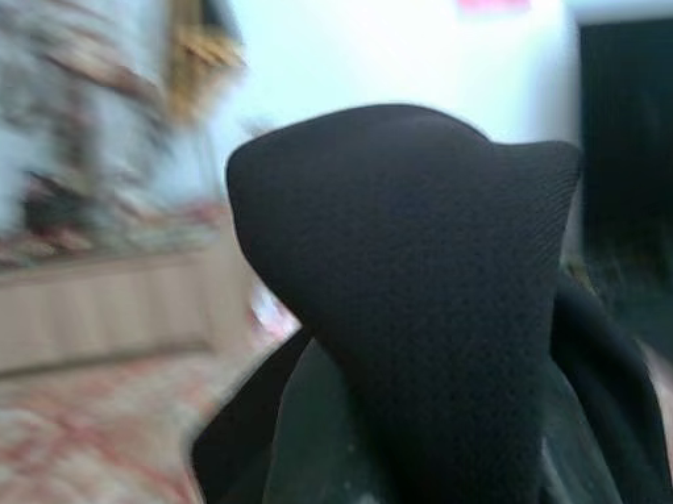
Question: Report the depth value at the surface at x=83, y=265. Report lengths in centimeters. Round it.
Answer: 92

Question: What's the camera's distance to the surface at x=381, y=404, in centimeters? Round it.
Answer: 6

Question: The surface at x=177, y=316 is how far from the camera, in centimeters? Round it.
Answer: 91

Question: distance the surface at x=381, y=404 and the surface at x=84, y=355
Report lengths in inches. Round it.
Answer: 35

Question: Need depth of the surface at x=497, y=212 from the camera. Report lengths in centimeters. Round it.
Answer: 6

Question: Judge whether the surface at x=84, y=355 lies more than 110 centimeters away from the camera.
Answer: No.

